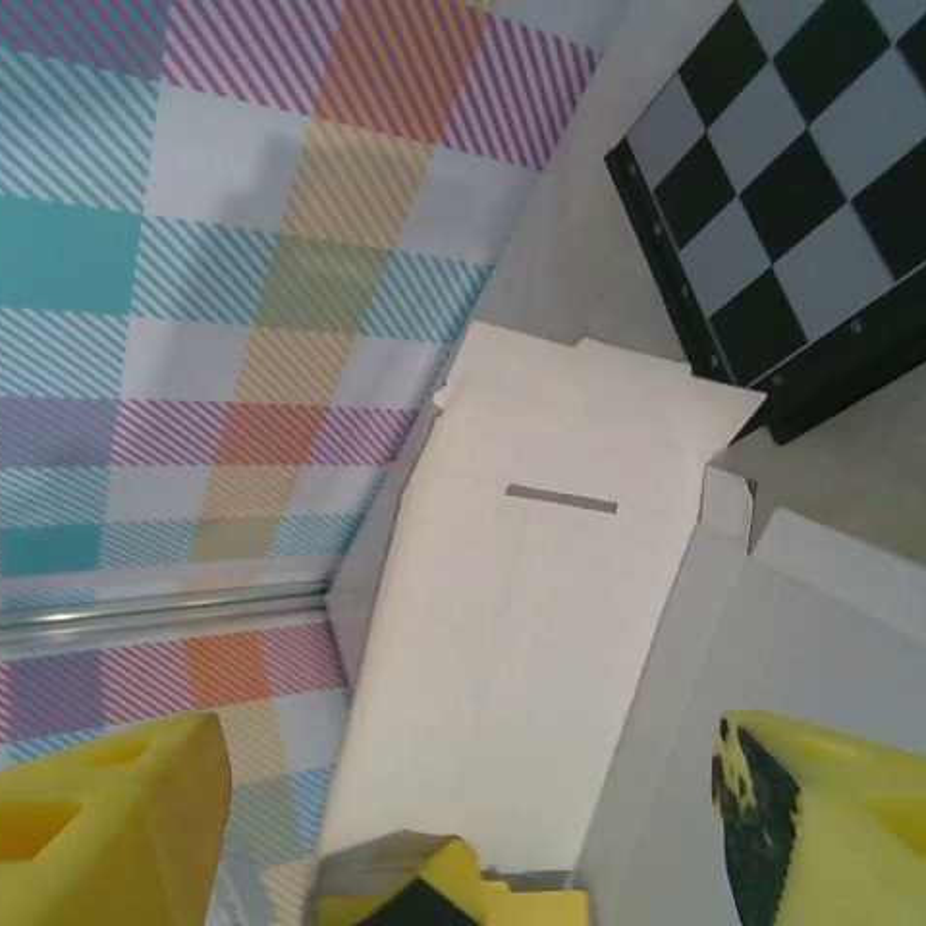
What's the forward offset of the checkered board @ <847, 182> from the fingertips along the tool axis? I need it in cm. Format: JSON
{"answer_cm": 24.7}
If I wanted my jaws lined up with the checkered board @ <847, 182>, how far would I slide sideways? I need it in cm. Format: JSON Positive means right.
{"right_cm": 15.1}
